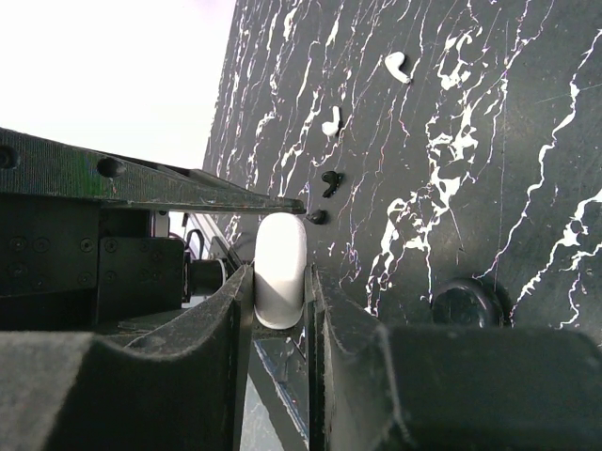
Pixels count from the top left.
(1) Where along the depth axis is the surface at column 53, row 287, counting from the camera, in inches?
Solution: About 5.9 in.
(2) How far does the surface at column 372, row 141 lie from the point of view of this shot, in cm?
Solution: About 35.1 cm.
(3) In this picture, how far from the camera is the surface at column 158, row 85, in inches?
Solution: About 28.4 in.
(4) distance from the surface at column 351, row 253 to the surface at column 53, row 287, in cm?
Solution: About 26.3 cm.
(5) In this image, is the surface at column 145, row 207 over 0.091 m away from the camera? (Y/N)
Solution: Y.
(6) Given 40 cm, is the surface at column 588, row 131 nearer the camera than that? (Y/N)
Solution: Y.
